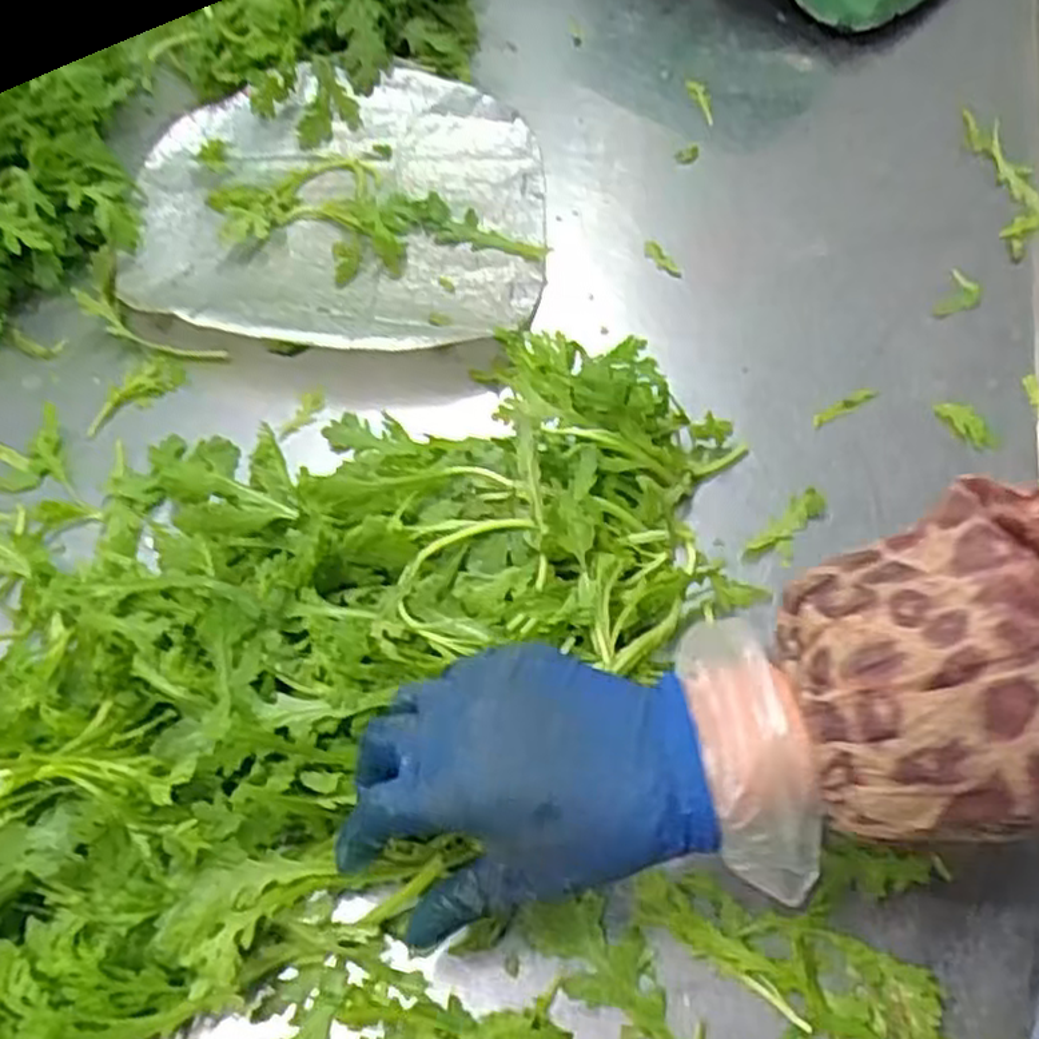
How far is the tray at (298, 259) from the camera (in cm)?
58.7
